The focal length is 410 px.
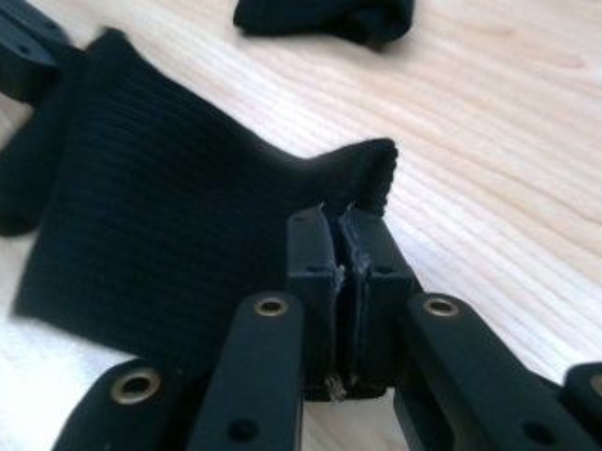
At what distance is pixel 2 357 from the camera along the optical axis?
15.1 cm

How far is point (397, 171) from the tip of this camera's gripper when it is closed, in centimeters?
9.4

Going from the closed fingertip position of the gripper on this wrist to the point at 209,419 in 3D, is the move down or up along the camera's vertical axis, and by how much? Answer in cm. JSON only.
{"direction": "down", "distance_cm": 1.7}

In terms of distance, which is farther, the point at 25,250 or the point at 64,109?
the point at 25,250

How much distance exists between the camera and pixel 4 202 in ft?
0.393

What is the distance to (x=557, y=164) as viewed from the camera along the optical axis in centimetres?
19.4

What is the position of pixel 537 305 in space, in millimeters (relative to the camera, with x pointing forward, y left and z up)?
(159, -91, -31)

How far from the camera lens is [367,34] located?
234mm

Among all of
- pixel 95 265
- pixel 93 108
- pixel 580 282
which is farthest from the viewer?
pixel 580 282

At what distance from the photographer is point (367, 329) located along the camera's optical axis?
7.7 centimetres

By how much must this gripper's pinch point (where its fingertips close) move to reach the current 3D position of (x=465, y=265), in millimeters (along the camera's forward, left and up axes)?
(55, -61, -10)

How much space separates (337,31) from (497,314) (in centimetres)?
17.8

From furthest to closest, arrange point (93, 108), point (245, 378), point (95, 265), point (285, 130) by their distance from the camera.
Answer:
1. point (285, 130)
2. point (93, 108)
3. point (95, 265)
4. point (245, 378)

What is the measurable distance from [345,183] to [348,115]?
11.9 cm

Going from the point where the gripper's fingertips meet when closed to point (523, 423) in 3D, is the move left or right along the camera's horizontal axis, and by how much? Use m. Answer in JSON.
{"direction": "right", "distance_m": 0.020}

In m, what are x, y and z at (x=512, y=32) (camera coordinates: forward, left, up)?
(0.245, -0.126, 0.115)

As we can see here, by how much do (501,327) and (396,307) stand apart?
101mm

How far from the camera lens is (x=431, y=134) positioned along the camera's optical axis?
20.4 centimetres

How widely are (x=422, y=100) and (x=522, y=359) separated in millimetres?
134

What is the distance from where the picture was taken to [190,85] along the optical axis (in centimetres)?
22.5

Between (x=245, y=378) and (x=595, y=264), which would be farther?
(x=595, y=264)

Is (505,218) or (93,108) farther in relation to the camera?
(505,218)

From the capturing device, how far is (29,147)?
12.3cm

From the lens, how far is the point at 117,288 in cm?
10.0

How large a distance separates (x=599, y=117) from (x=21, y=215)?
0.257m

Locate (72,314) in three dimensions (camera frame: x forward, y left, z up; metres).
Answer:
(0.100, 0.057, -0.022)

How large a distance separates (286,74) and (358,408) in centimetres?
17.4
